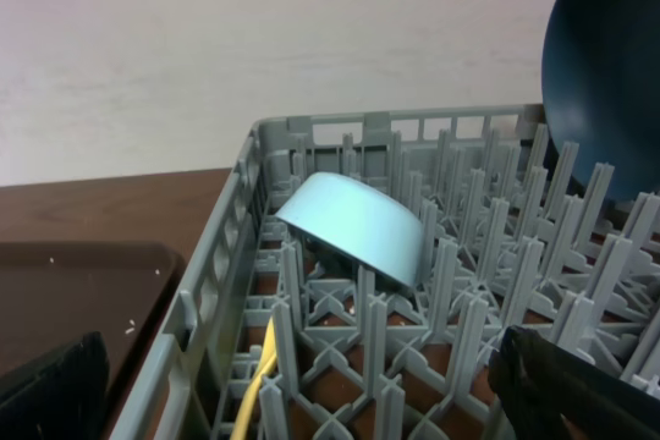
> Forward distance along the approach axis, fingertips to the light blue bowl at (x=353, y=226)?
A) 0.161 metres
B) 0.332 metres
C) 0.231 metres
A
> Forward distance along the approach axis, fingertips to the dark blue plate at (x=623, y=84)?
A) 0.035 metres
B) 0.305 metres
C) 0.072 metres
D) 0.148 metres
B
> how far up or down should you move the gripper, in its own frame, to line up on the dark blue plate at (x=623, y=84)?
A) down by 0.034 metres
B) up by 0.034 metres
B
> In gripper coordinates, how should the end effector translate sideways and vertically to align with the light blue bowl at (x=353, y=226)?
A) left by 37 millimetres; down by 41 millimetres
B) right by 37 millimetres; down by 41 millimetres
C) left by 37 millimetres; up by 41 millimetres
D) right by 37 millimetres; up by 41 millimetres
B
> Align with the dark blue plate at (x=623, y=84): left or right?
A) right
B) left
A
